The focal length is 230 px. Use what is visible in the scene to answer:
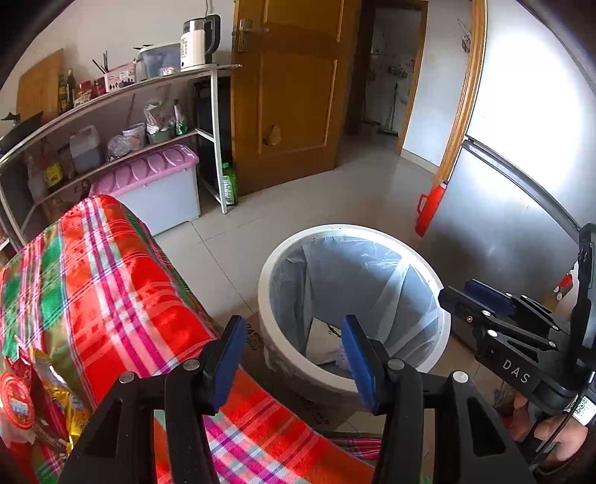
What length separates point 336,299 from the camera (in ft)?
1.284

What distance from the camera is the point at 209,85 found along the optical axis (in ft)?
2.942

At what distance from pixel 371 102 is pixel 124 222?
3.225m

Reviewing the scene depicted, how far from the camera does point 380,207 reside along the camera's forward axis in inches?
50.83

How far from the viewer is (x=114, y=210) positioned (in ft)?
0.873

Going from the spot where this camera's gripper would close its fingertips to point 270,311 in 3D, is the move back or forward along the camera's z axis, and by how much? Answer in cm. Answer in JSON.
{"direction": "forward", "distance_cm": 9.7}

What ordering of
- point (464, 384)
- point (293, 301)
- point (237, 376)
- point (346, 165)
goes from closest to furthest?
1. point (464, 384)
2. point (237, 376)
3. point (293, 301)
4. point (346, 165)

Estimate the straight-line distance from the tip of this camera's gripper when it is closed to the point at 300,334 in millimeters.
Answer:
273

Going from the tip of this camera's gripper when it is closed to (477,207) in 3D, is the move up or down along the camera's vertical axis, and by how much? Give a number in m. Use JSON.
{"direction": "up", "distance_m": 0.182}

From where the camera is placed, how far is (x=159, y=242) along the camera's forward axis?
929 millimetres

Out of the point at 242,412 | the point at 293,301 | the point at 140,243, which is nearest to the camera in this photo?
the point at 242,412

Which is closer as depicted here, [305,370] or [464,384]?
[464,384]

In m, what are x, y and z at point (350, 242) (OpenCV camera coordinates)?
(0.085, -0.028, 0.345)

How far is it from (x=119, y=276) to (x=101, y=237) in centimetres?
9.4

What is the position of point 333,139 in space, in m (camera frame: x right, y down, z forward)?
(0.261, -0.813, 1.375)

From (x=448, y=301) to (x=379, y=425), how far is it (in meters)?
0.582

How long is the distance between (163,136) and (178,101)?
239 millimetres

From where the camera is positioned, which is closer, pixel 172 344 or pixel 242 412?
pixel 242 412

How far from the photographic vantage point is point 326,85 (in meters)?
1.043

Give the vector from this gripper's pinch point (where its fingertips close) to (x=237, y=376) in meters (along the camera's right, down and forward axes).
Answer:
(-0.041, 0.048, 0.014)

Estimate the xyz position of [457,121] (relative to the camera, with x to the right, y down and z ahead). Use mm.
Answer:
(774, -663, 735)

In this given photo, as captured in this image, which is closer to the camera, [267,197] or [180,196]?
[180,196]

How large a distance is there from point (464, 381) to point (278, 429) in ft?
0.371

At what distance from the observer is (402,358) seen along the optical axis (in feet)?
0.910

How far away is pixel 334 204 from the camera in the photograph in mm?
1245

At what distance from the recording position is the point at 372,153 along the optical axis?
6.520 ft

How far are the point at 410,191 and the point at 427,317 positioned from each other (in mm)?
1551
